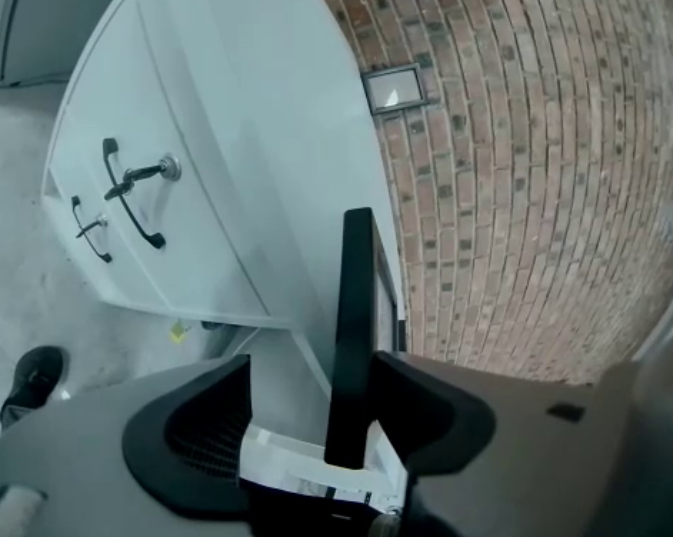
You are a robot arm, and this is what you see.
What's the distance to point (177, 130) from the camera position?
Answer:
10.2 cm.
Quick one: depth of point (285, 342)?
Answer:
83.2 cm.
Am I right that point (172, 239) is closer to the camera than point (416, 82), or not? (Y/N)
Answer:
Y.
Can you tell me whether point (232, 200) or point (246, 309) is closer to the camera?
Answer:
Point (232, 200).
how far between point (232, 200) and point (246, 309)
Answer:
11.0 cm.
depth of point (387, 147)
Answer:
56.0 cm.
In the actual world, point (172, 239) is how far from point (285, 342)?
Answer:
74.3 cm.
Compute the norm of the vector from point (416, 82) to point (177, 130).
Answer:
58.9 cm.
